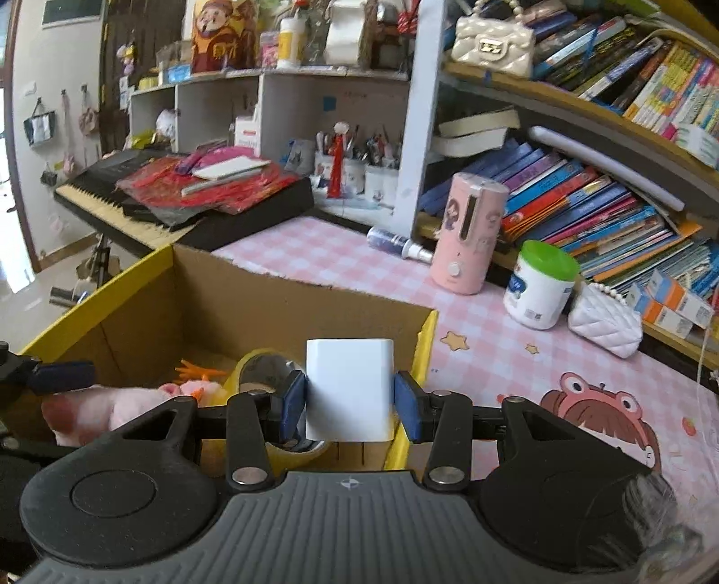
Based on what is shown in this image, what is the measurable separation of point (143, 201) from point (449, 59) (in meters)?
0.592

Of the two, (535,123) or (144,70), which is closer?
(535,123)

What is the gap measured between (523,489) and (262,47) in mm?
900

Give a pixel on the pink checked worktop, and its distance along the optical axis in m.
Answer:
[342,261], 0.520 m

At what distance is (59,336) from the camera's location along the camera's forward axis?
16.9 centimetres

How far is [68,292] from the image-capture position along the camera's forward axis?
3.656 feet

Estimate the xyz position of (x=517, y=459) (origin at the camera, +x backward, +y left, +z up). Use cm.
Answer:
(-5.7, -3.5, -3.4)

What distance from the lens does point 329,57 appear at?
1.412ft

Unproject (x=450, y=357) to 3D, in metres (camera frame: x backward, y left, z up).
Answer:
(-0.359, -0.115, -0.066)

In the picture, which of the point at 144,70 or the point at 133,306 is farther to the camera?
the point at 144,70

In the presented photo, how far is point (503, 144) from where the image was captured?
0.490 m

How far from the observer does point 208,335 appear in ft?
1.019

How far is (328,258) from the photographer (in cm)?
51.9

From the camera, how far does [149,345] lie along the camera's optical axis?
0.886 feet

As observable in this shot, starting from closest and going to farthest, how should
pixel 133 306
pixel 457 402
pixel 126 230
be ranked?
pixel 457 402 < pixel 133 306 < pixel 126 230

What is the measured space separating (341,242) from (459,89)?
0.363m

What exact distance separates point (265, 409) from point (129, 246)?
600 mm

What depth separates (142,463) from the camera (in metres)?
0.053
